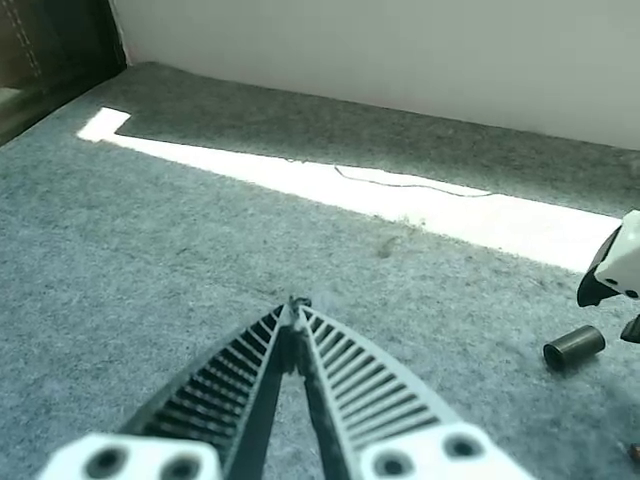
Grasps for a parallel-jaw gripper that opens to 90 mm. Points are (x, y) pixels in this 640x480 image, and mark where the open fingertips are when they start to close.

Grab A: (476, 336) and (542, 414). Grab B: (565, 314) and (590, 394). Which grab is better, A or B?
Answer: B

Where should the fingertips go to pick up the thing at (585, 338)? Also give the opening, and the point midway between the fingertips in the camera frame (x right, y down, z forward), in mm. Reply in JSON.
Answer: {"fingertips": [[549, 328], [596, 377]], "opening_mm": 39, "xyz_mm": [162, 73, 291]}

